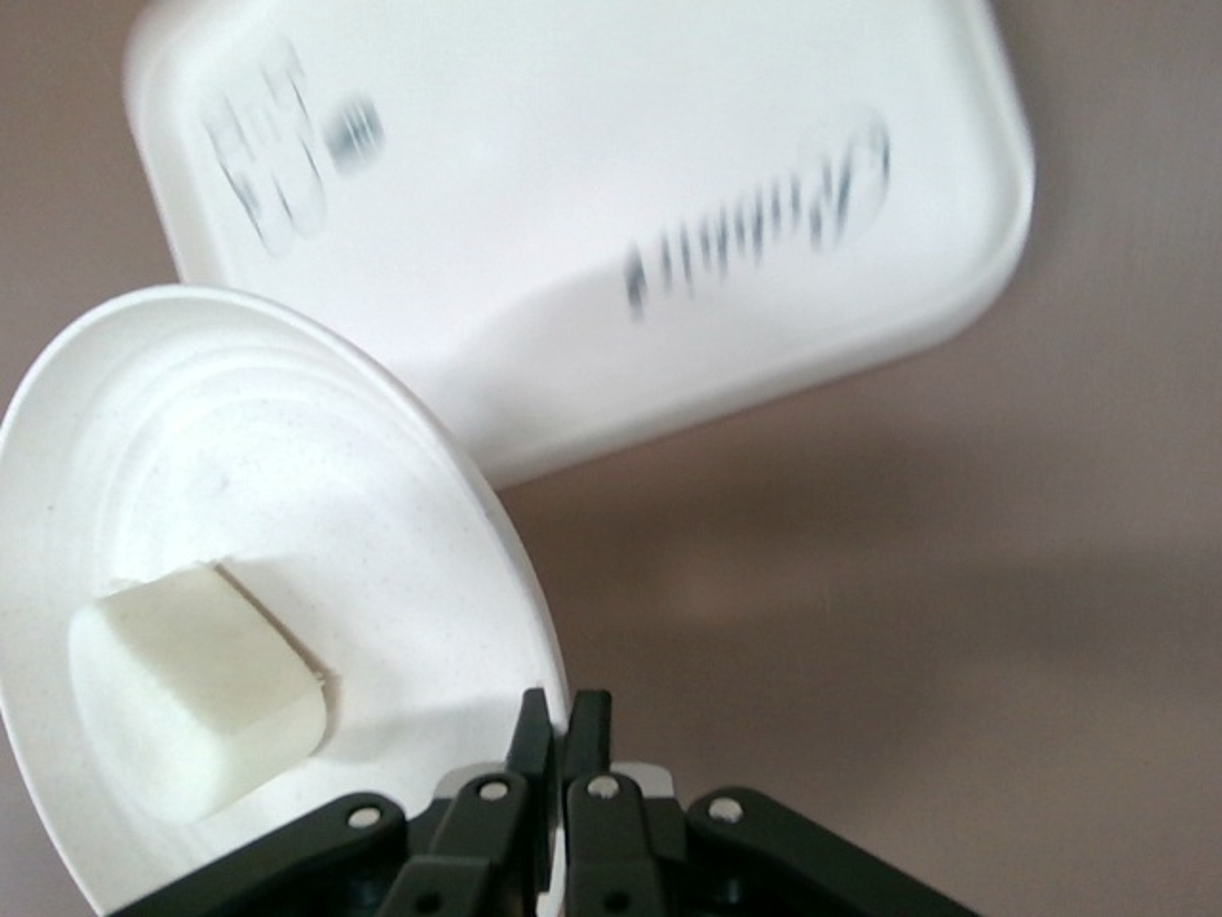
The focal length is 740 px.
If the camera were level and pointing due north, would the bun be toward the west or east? West
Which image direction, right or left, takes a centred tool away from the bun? Right
